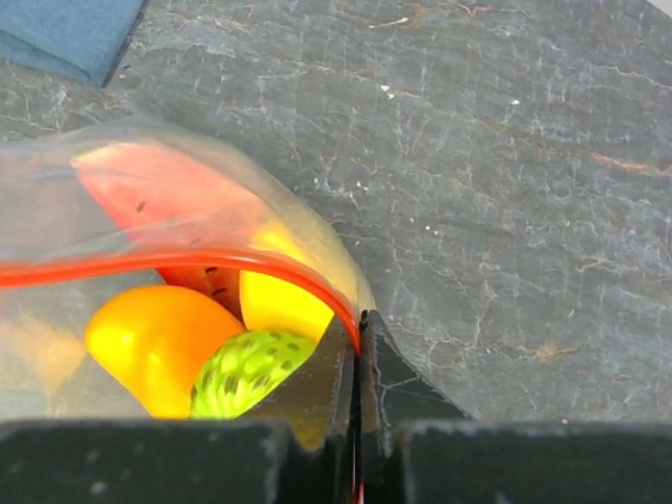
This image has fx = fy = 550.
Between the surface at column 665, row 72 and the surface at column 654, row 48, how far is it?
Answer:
0.9 in
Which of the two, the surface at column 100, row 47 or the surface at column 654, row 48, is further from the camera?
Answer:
the surface at column 654, row 48
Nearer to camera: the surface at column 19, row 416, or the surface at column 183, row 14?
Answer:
the surface at column 19, row 416
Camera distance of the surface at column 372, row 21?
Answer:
16.5 in
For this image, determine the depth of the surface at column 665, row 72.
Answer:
18.6 in
